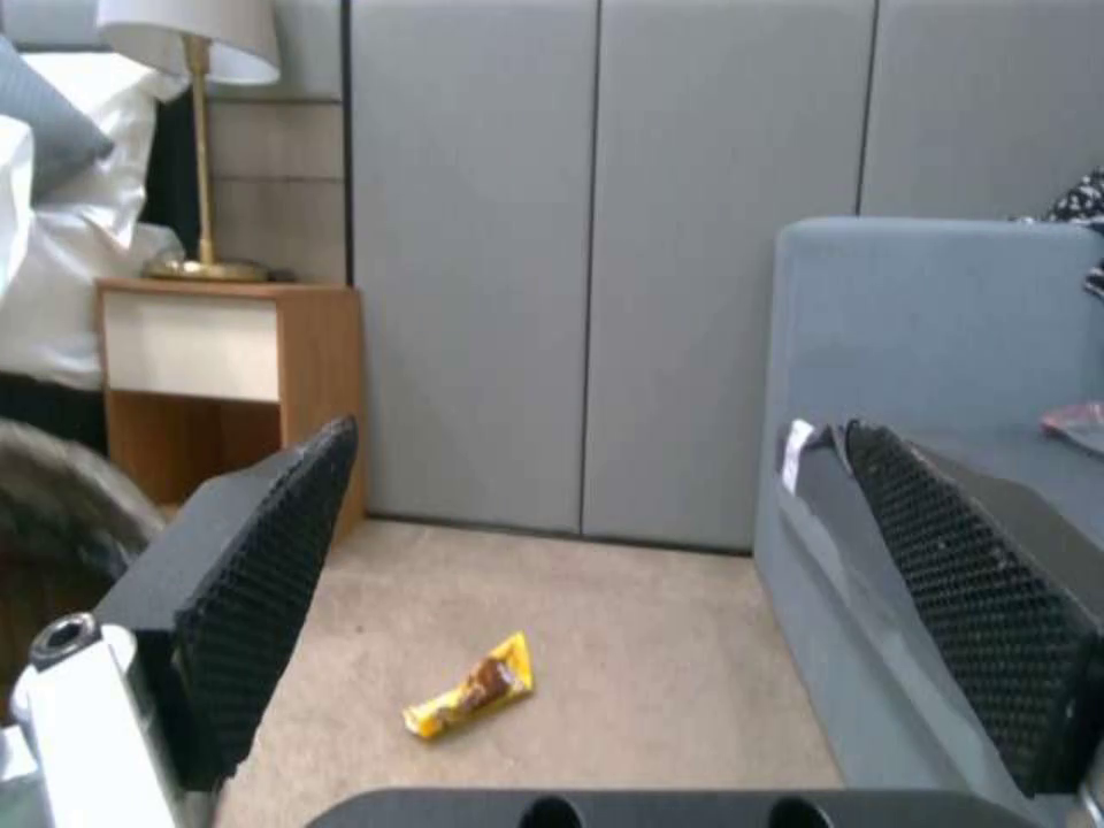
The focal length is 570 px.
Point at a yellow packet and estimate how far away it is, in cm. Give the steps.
Pixel: (470, 688)
Opposite edges: (418, 738), (532, 656)
Span in the image = sqrt((532 - 418)^2 + (738 - 656)^2) = 140 px
Real span ≈ 19.5 cm
Depth = focal length * real span / span in the image = 570 * 19.5 / 140 = 79.4 cm
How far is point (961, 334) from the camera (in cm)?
99.4
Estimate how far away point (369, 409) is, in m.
1.406
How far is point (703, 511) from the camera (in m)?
1.327
